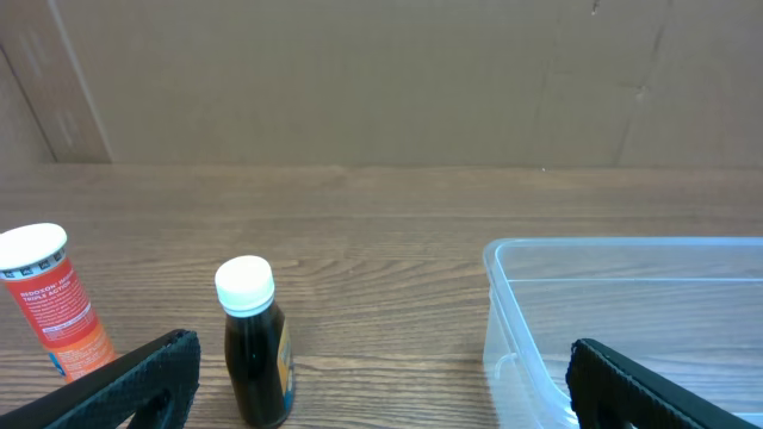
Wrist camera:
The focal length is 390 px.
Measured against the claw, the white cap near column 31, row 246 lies left.
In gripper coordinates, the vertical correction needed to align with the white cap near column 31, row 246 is 2.3 cm down.
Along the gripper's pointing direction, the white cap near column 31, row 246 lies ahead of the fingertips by 9.0 cm.
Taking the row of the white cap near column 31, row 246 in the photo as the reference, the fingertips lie below it.
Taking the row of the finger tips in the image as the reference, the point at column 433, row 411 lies below it.
